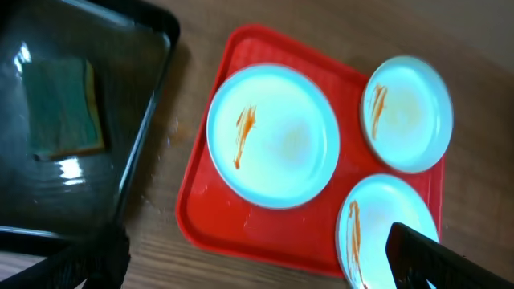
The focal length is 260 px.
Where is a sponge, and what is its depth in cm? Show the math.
Position in the image: (62, 108)
Edges: (54, 59), (68, 153)
Span in the image = sqrt((68 - 54)**2 + (153 - 59)**2) = 95 px
Physical span ~ 9.1 cm
Distance from the camera = focal length * physical span / span in the image = 260 * 9.1 / 95 = 24.9 cm
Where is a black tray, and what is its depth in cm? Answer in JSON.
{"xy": [154, 112], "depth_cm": 30.3}
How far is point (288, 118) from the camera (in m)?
0.360
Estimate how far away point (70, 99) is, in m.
0.248
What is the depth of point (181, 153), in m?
0.306
